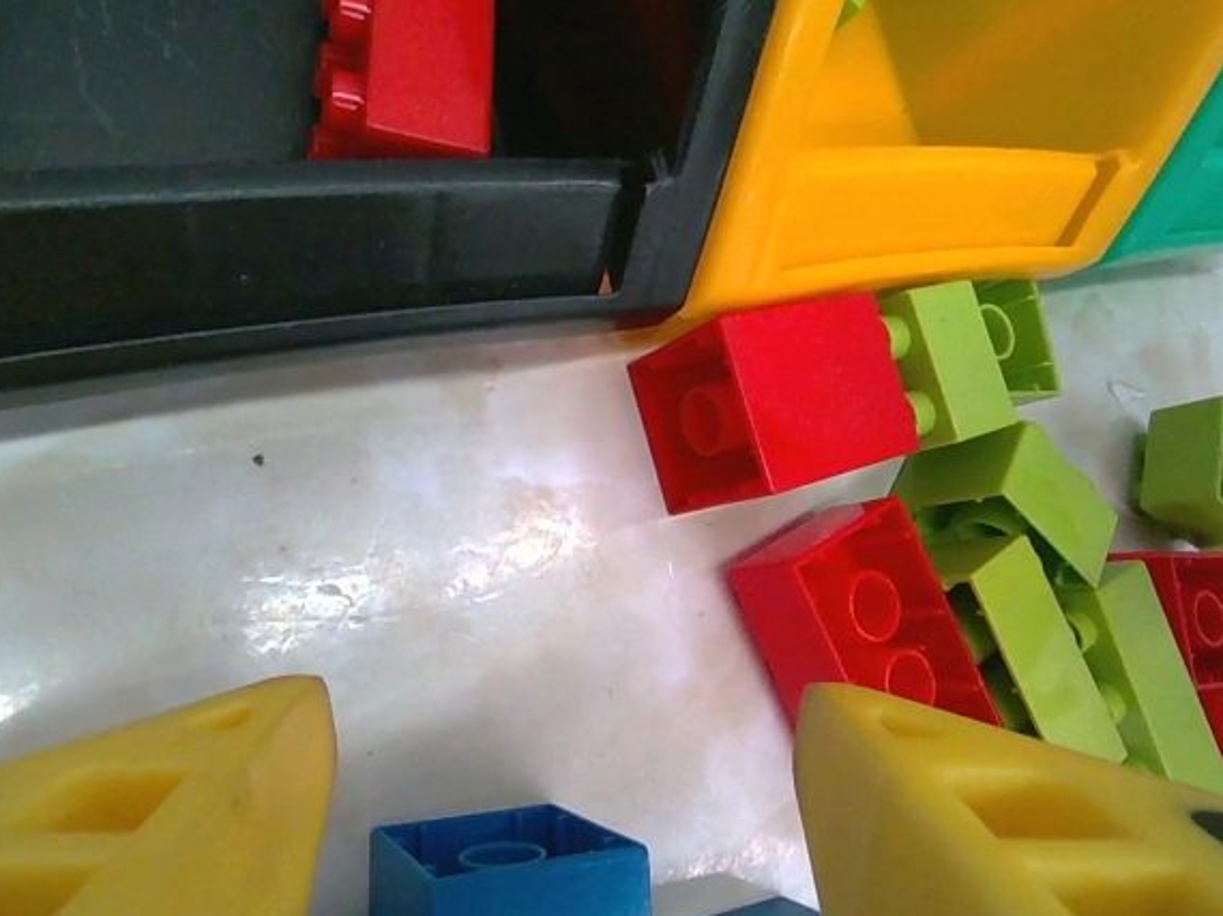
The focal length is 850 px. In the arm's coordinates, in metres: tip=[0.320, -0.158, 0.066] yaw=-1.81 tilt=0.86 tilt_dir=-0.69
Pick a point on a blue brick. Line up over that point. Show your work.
Blue brick: at (541, 863)
Spot straight below the gripper: (420, 704)
Gap right in the image ≈ 0.008 m
Gap up in the image ≈ -0.019 m
Image right, in the arm's axes = (cos(yaw), sin(yaw)) = (cos(-1.81), sin(-1.81)) = (-0.237, -0.972)
Image up, in the arm's axes = (-sin(yaw), cos(yaw)) = (0.972, -0.237)
Move = gap right · image right + gap up · image up = 0.008 · (-0.237, -0.972) + (-0.019) · (0.972, -0.237) = (-0.020, -0.003) m
New position = tip + move = (0.320, -0.158) + (-0.020, -0.003) = (0.300, -0.161) m
Distance to move = √((-0.020)² + (-0.003)²) = 0.02022 m
Lined up before the move (within 0.02 m)? 0.02022 ≥ 0.02, so no
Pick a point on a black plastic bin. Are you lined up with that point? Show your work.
Black plastic bin: at (108, 209)
Spot straight below the gripper: (420, 704)
Gap right in the image ≈ -0.054 m
Gap up in the image ≈ 0.055 m
Image right, in the arm's axes = (cos(yaw), sin(yaw)) = (cos(-1.81), sin(-1.81)) = (-0.237, -0.972)
Image up, in the arm's axes = (-sin(yaw), cos(yaw)) = (0.972, -0.237)
Move = gap right · image right + gap up · image up = -0.054 · (-0.237, -0.972) + 0.055 · (0.972, -0.237) = (0.066, 0.039) m
New position = tip + move = (0.320, -0.158) + (0.066, 0.039) = (0.386, -0.119) m
Distance to move = √(0.066² + 0.039²) = 0.077 m
Lined up (within 0.02 m)? 0.077 ≥ 0.02, so no
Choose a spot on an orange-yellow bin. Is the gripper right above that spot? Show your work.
Orange-yellow bin: at (981, 127)
Spot straight below the gripper: (420, 704)
Gap right in the image ≈ 0.127 m
Gap up in the image ≈ 0.134 m
Image right, in the arm's axes = (cos(yaw), sin(yaw)) = (cos(-1.81), sin(-1.81)) = (-0.237, -0.972)
Image up, in the arm's axes = (-sin(yaw), cos(yaw)) = (0.972, -0.237)
Move = gap right · image right + gap up · image up = 0.127 · (-0.237, -0.972) + 0.134 · (0.972, -0.237) = (0.100, -0.155) m
New position = tip + move = (0.320, -0.158) + (0.100, -0.155) = (0.420, -0.313) m
Distance to move = √(0.100² + (-0.155)²) = 0.184 m
Lined up (within 0.02 m)? 0.184 ≥ 0.02, so no
